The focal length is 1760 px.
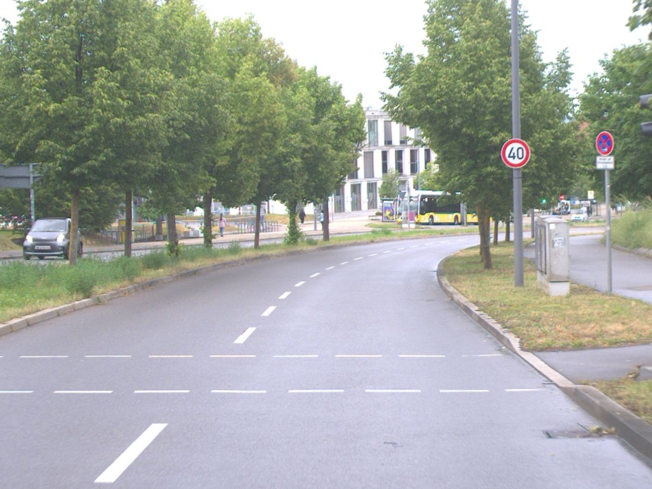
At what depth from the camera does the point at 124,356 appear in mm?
19999

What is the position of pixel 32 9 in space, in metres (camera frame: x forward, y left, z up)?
(38.91, 6.44, 5.12)

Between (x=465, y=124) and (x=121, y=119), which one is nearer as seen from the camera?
(x=121, y=119)

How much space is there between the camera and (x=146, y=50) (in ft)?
123

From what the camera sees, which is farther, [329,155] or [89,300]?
[329,155]

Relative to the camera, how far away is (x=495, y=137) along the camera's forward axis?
44.3m

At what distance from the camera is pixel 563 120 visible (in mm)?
44001

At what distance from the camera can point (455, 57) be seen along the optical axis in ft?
150

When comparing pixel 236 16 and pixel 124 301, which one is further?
pixel 236 16

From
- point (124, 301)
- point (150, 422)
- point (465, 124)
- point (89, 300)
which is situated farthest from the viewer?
point (465, 124)

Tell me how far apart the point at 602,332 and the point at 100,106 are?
18929 millimetres

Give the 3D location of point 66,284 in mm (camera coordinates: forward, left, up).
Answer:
(35143, 5147, -785)

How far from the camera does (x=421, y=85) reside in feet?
145

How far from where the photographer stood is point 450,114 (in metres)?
44.1

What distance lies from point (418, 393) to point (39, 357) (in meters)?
5.82

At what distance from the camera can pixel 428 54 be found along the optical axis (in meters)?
46.6

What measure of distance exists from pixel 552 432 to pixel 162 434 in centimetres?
288

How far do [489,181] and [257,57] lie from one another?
41.2 feet

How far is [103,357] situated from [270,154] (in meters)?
40.2

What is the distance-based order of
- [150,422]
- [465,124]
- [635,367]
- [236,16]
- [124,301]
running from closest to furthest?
[150,422] → [635,367] → [124,301] → [465,124] → [236,16]

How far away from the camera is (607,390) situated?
14.8 metres

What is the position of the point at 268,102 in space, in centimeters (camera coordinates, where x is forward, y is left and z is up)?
(5255, 172, 420)

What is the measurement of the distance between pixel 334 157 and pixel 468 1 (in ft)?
91.5
